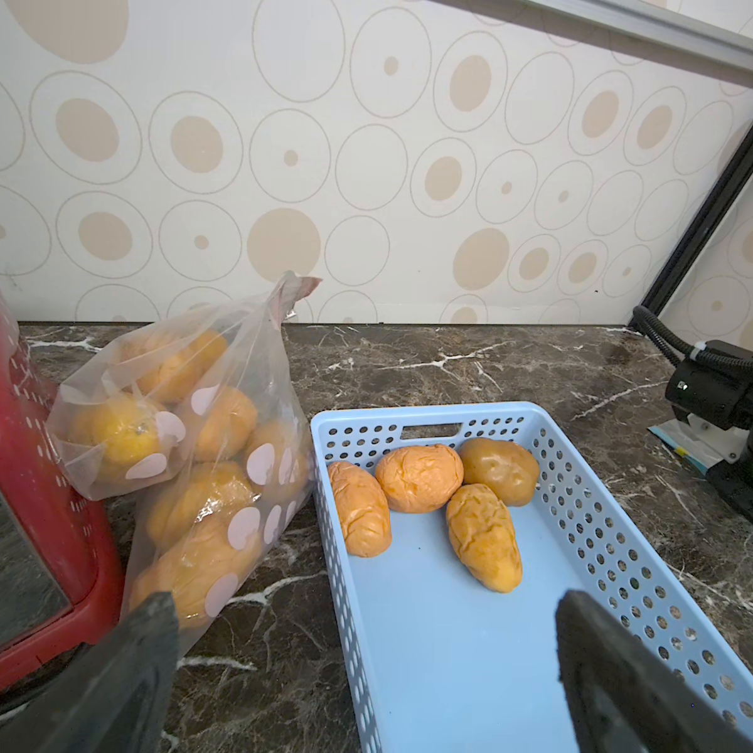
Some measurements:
[request] With the small wrinkled potato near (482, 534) as the reference, is the blue basket near (448, 649) down or up on screen?
(A) up
(B) down
[reply] (B) down
[request] Hey, the gripper's getting a bit close to the blue basket near (448, 649) — which way should it scoot sideways to line up?
(A) right
(B) left
[reply] (A) right
[request] If we drive the gripper forward 37 cm, do the fingertips go past the point where they'd be even with the small wrinkled potato?
(A) No
(B) Yes
[reply] (B) Yes
[request] which side of the image does the small wrinkled potato need to move toward to line up with the gripper?
(A) left
(B) right
[reply] (A) left
[request] Would the gripper fingertips overshoot the blue basket near (448, 649) given a forward move of 26 cm?
(A) Yes
(B) No
[reply] (A) Yes
